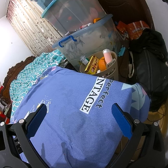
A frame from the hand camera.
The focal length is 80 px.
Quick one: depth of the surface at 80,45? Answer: 485 mm
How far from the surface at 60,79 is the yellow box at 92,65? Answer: 195 mm
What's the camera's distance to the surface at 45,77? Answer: 608 mm
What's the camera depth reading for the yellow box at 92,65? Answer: 400 mm
